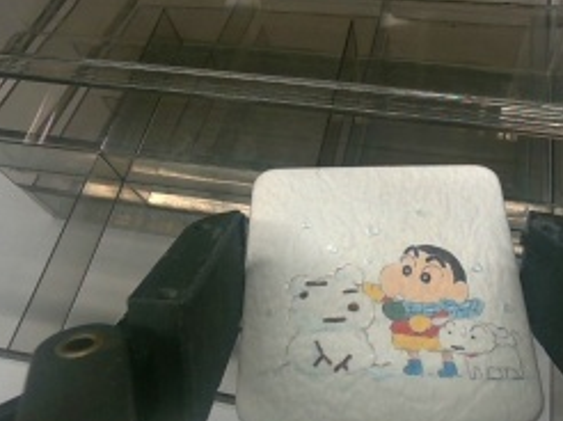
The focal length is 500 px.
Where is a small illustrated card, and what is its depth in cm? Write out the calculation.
Position in the image: (387, 346)
Endpoints: (246, 298), (520, 298)
Size in the image = 520 - 246 = 274 px
Physical size ≈ 4.8 cm
Depth = focal length · physical size / size in the image = 500 · 4.8 / 274 = 8.8 cm
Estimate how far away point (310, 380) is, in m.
0.08
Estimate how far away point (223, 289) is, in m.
0.08
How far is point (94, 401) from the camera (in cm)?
5.4
